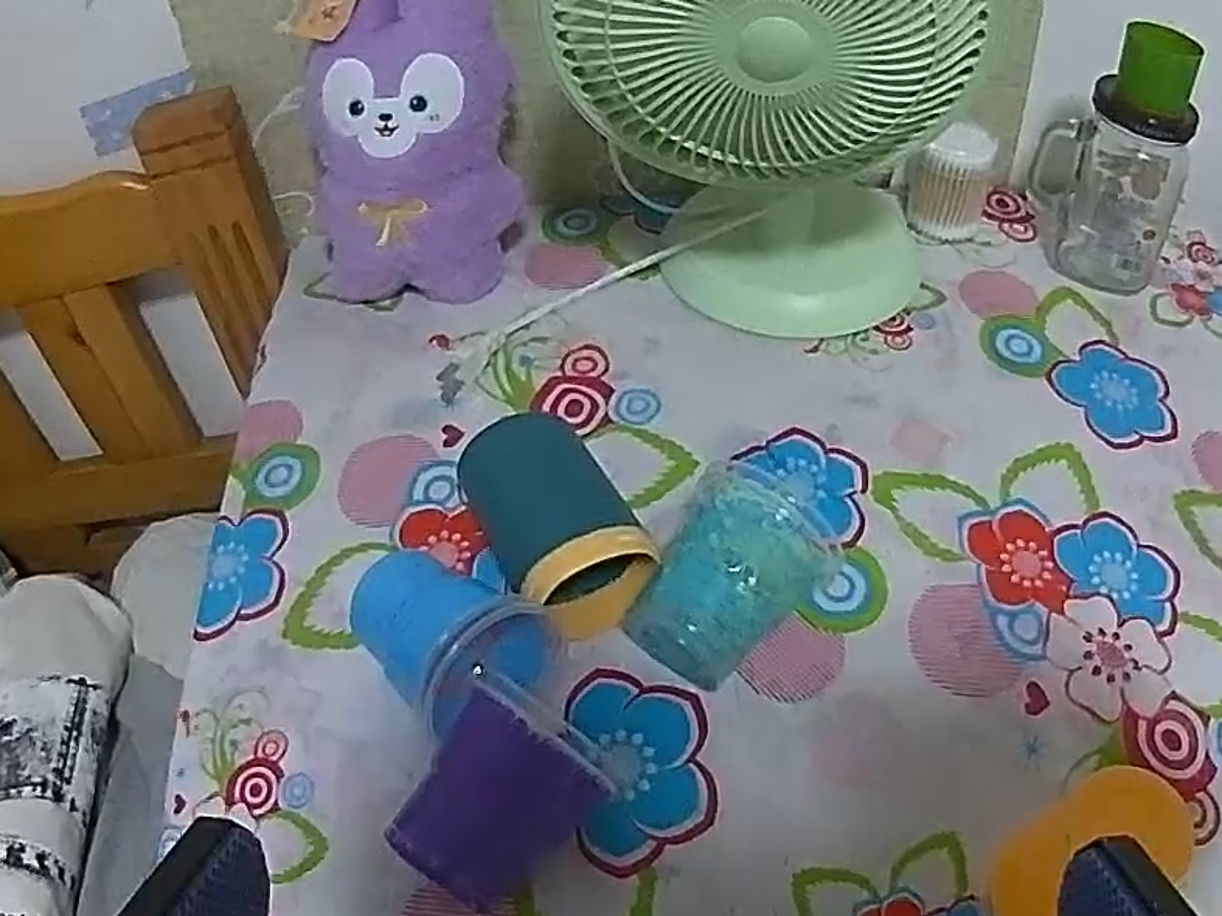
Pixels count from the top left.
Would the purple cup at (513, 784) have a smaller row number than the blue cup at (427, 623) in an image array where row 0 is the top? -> no
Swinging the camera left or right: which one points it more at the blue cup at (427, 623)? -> left
